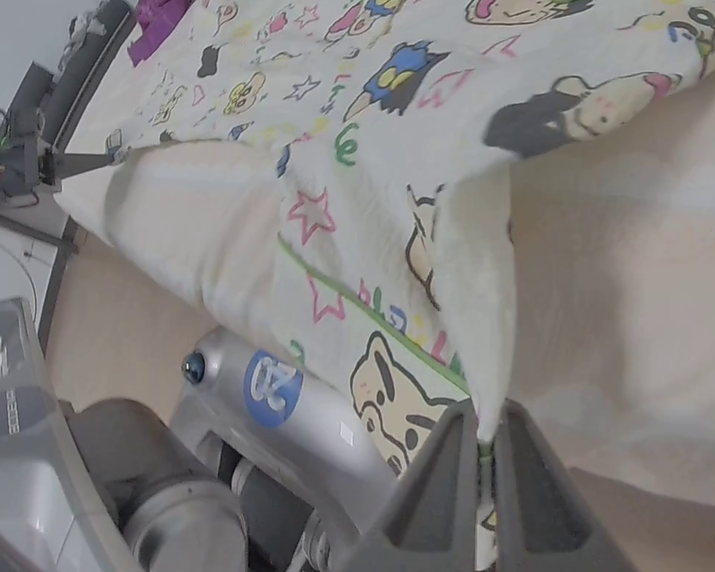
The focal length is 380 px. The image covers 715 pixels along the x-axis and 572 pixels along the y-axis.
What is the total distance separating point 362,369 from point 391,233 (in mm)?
48

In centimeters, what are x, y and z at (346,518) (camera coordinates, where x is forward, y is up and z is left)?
(33.6, -21.0, 2.0)

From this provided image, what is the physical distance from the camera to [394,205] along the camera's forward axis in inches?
4.67

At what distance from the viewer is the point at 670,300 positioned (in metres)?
0.083

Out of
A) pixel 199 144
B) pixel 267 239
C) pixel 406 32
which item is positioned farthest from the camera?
pixel 199 144

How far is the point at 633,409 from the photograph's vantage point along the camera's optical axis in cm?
8.9

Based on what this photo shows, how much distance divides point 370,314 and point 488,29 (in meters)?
0.121

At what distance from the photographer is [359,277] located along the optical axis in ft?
0.426

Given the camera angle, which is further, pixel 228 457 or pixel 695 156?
pixel 228 457

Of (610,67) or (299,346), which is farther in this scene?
(299,346)

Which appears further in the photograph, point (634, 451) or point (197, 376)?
point (197, 376)

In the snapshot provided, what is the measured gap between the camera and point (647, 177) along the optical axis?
0.089m

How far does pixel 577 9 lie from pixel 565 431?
0.151 meters

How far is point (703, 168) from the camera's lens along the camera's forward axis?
0.077m

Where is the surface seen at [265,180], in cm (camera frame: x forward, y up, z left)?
(21.0, 5.6, 5.2)

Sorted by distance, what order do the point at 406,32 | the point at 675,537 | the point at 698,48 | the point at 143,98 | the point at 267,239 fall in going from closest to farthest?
the point at 698,48, the point at 675,537, the point at 406,32, the point at 267,239, the point at 143,98

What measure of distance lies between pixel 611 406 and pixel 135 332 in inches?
63.19

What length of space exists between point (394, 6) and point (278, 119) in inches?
3.59

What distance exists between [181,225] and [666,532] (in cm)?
32.1

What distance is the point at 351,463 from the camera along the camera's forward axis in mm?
352

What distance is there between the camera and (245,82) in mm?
254

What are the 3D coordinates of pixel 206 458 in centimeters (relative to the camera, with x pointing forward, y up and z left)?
(53.1, -24.0, 21.6)

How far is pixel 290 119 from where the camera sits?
0.643ft
